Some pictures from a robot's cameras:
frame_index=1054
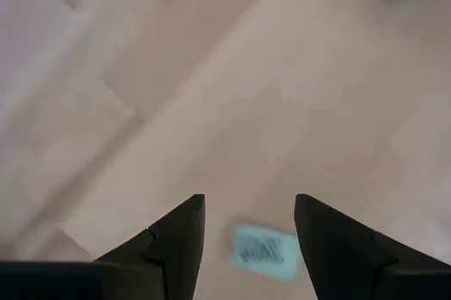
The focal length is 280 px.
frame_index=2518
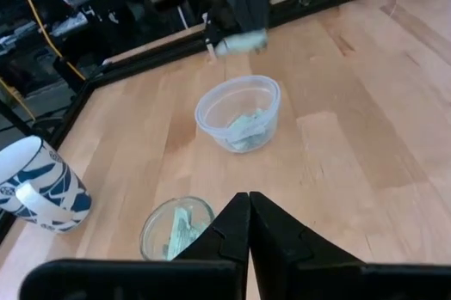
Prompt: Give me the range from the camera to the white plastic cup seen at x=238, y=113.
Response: The white plastic cup seen at x=238, y=113 sits about 37.2 cm away.

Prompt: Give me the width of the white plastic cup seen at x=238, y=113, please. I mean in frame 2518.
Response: Looks like 9.9 cm.

